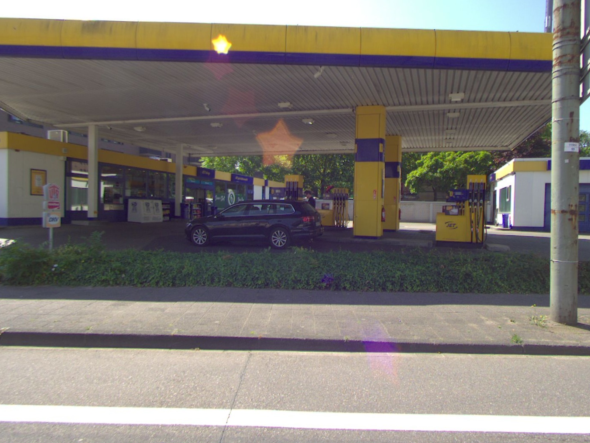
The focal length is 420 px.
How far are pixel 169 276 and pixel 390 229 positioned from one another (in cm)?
1527

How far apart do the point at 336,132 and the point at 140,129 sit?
9.41m

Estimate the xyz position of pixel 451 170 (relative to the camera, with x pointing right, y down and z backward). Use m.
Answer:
(14.01, -4.40, -37.74)

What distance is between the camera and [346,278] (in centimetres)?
771

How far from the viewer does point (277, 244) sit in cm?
1292

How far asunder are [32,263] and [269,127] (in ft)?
44.3

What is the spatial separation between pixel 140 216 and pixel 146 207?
57 cm

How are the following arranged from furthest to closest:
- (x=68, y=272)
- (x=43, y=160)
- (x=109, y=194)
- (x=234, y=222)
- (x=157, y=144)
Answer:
(x=157, y=144), (x=109, y=194), (x=43, y=160), (x=234, y=222), (x=68, y=272)

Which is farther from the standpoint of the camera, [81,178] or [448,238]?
[81,178]

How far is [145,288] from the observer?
7.49m

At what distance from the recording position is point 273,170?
1948 inches

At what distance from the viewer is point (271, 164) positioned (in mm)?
45782

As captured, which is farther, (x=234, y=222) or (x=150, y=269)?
(x=234, y=222)

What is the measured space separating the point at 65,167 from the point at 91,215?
2.28 metres

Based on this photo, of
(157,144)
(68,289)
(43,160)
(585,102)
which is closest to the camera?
(585,102)

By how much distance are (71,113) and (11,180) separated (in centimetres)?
341

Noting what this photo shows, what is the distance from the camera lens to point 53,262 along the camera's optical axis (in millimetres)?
7953

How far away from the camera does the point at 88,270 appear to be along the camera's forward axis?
7.89 meters

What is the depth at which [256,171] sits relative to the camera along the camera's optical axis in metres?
42.7

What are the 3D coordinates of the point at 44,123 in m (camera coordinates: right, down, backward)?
(-11.56, -4.35, -19.38)

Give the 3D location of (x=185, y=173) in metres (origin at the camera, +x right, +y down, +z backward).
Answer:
(-7.15, -2.99, -27.37)

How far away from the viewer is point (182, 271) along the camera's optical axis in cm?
780

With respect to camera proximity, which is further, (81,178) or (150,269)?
(81,178)
